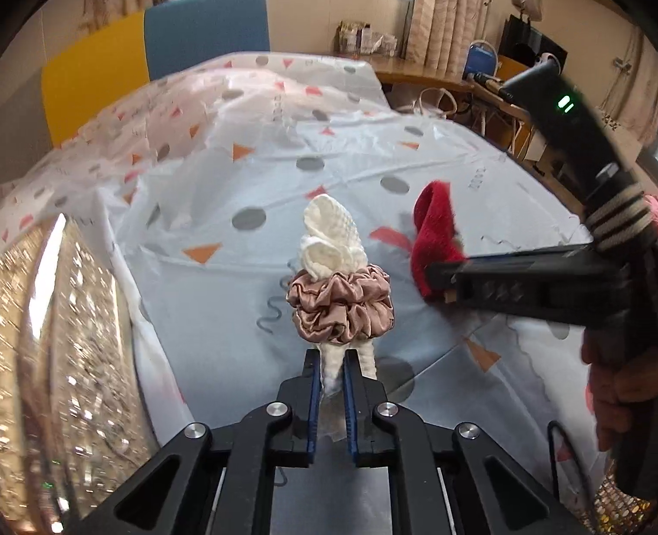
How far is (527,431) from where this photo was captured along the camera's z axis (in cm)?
11.7

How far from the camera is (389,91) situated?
0.78 m

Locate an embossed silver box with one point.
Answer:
(49, 352)

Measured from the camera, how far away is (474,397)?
5.36 inches

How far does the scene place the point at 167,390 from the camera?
117 mm

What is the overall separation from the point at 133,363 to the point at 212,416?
0.201ft

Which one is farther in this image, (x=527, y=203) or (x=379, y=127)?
(x=379, y=127)

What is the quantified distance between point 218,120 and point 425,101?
84.1 centimetres

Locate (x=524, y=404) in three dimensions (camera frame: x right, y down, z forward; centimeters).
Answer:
(13.7, 9.2, 13.0)

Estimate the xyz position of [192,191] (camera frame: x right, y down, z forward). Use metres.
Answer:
(-0.133, -0.076, 0.229)

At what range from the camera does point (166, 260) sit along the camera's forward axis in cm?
19.1

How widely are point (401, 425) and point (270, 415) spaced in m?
0.04

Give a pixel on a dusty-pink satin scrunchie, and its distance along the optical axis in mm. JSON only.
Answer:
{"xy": [342, 305], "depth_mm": 109}

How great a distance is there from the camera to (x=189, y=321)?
6.40 inches

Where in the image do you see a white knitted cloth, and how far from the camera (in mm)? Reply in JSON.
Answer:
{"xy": [331, 239], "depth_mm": 120}

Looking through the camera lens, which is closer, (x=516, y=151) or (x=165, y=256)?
(x=165, y=256)

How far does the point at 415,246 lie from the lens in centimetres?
18.1

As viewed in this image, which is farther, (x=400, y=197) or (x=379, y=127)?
(x=379, y=127)

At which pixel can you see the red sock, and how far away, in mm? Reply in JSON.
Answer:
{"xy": [435, 235], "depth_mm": 169}

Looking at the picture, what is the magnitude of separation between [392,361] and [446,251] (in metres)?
0.08

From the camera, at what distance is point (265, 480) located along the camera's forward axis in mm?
46

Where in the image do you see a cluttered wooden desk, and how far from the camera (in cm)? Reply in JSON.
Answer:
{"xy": [481, 92], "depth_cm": 101.6}
